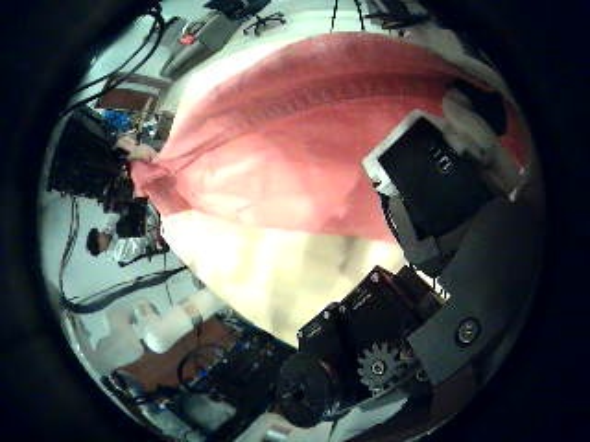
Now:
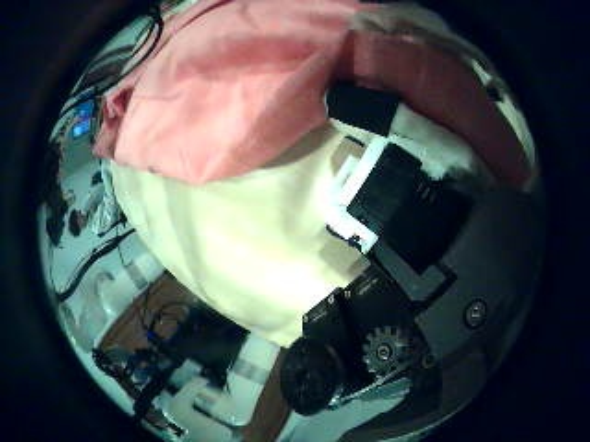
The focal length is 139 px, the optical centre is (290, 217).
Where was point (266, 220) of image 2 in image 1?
[393, 248]
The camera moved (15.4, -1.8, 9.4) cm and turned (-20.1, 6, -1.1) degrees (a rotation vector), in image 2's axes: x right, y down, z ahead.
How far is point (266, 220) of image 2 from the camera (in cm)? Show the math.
Match in image 1: (393, 248)
Lens distortion: too large to triangulate
Depth by eye ≈ 10.3 cm
